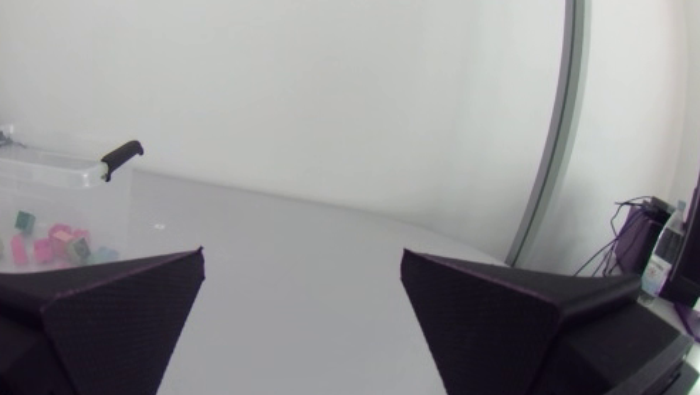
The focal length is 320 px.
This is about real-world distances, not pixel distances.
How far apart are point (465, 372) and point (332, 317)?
1.208 ft

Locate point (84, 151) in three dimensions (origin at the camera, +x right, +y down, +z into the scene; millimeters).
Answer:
(-752, -121, 687)

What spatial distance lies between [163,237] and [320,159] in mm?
425

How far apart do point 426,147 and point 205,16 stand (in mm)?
647

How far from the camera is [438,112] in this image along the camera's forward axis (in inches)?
31.04

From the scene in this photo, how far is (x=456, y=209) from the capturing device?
0.888 metres

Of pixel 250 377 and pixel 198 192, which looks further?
pixel 198 192

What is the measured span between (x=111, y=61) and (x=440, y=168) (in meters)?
0.932

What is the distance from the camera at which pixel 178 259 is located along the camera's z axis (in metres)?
0.086

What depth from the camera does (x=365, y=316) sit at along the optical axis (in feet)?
1.432

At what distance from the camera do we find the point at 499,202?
0.902m

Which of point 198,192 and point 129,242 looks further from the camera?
point 198,192

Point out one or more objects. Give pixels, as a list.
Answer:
- container (22, 169)

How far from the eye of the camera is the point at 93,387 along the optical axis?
0.141 ft

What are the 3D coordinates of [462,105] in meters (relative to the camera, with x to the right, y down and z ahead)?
(0.299, -0.233, 0.789)

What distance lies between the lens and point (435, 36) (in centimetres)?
72.0

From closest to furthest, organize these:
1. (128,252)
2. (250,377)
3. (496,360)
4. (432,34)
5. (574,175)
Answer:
(496,360), (250,377), (128,252), (432,34), (574,175)

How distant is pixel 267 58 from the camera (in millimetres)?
690
